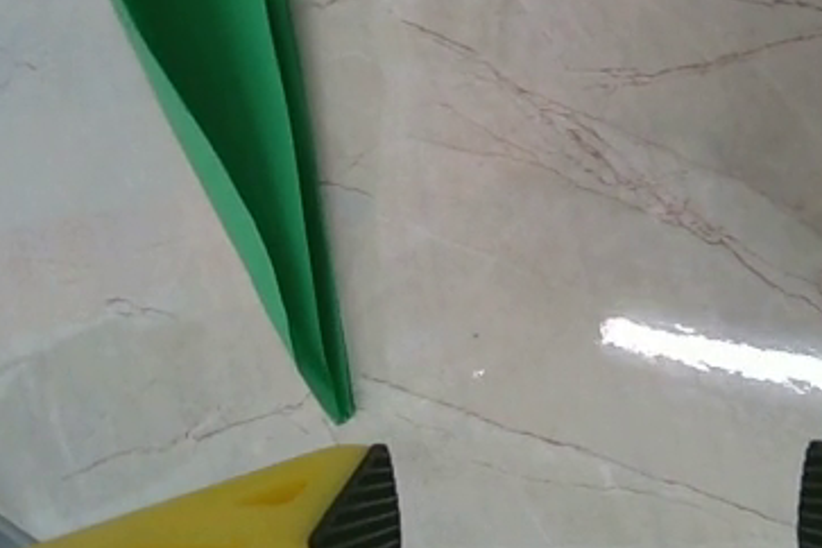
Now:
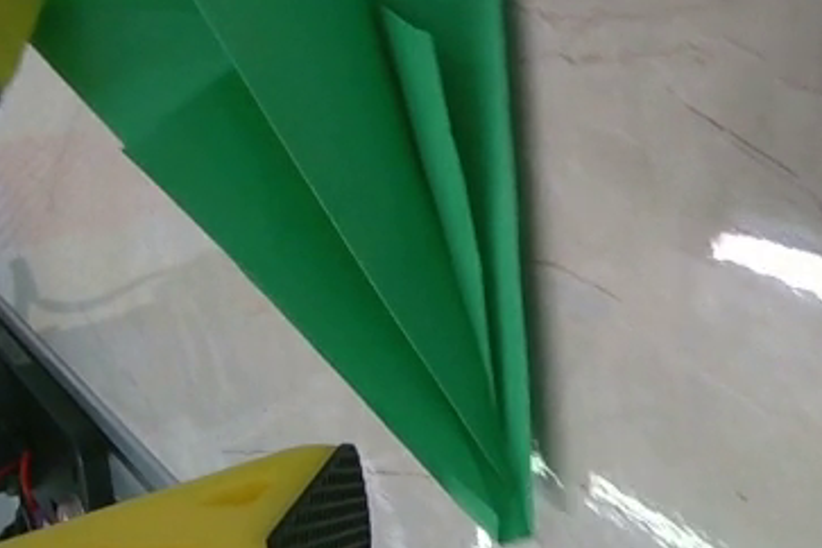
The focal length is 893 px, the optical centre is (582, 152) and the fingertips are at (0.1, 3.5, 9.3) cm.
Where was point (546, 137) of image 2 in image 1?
[311, 75]
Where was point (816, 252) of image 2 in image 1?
[497, 109]
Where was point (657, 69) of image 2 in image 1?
out of view
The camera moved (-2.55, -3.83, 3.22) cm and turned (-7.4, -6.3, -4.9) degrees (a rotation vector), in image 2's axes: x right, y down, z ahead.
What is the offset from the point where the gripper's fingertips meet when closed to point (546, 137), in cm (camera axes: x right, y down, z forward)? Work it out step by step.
Match in image 1: (311, 75)
Lens distortion: small
With the camera's turn undone = (311, 75) rotated by (7.4, 6.3, 4.9) degrees = (423, -58)
Shift in y = -58 - 137 = -195 px
Pixels from centre = -58 - 152 = -210 px
Depth = (focal length * move down - pixels from centre * move ahead) / shift = (893 * (-3.83) - (-210) * 3.22) / (-195) = (-3420.19 - (-676.2)) / (-195) = -2743.99 / (-195) = 14.1 cm
Right of the camera = (x - centre x) * depth / focal length = (546 - 582) * 14.1 / 893 = -0.6 cm
Down from the camera = (y - centre y) * depth / focal length = (137 - 152) * 14.1 / 893 = -0.2 cm
From the fingertips = (right, down, depth) - fingertips = (-0.6, -0.2, 14.1) - (0.1, 3.5, 9.3) = (-0.7, -3.7, 4.8) cm
Would the fingertips close on that exact spot? no
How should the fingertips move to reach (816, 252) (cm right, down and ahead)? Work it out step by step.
Match in image 1: (497, 109)
Lens distortion: small
With the camera's turn undone = (497, 109) rotated by (7.4, 6.3, 4.9) degrees = (604, -11)
Shift in y = -11 - 252 = -263 px
Pixels from centre = -11 - 152 = -163 px
Depth = (focal length * move down - pixels from centre * move ahead) / shift = (893 * (-3.83) - (-163) * 3.22) / (-263) = (-3420.19 - (-524.86)) / (-263) = -2895.33 / (-263) = 11.0 cm
Right of the camera = (x - centre x) * depth / focal length = (816 - 582) * 11.0 / 893 = 2.9 cm
Down from the camera = (y - centre y) * depth / focal length = (252 - 152) * 11.0 / 893 = 1.2 cm
From the fingertips = (right, down, depth) - fingertips = (2.9, 1.2, 11.0) - (0.1, 3.5, 9.3) = (2.8, -2.3, 1.7) cm
Would the fingertips close on that exact spot? no
